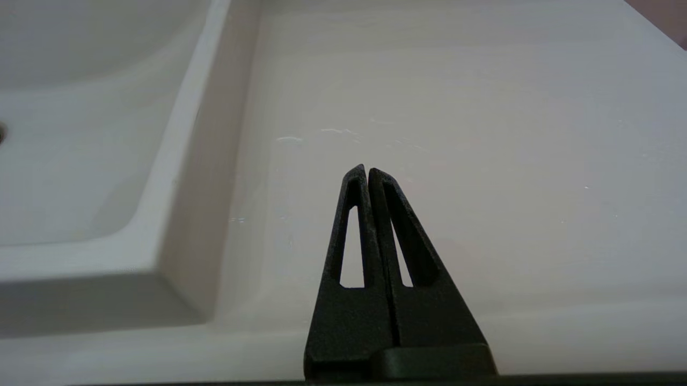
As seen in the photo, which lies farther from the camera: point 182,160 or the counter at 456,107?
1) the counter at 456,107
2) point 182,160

1)

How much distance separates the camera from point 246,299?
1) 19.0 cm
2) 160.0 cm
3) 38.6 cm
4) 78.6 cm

1)

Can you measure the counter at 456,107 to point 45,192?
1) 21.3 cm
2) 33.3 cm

2)

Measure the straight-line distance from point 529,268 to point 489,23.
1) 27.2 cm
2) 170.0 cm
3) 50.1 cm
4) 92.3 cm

1)

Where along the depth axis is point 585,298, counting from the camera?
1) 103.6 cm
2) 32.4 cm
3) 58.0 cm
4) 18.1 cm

4)

